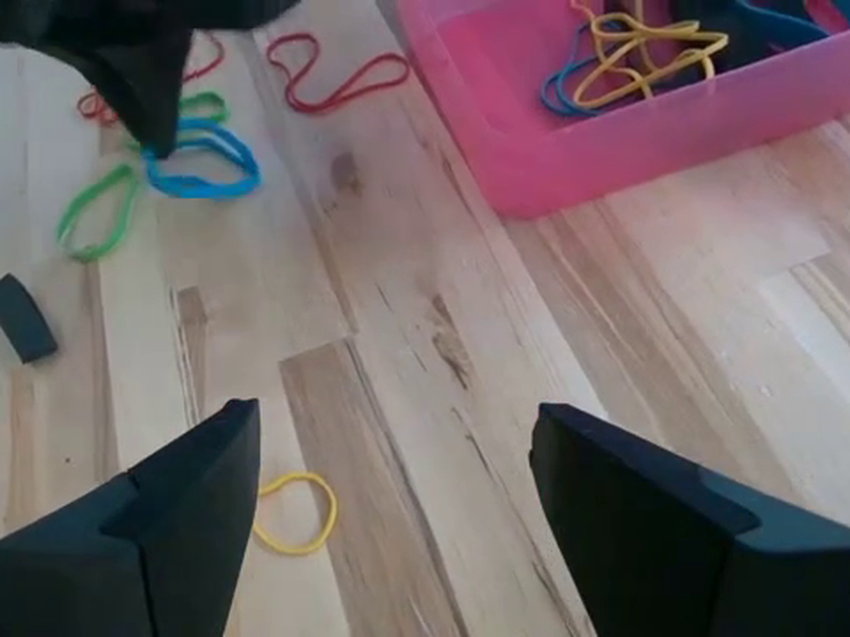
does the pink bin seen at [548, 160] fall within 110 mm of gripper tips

no

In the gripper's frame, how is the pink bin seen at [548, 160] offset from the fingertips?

right: 77 mm, then up: 33 mm, then forward: 164 mm

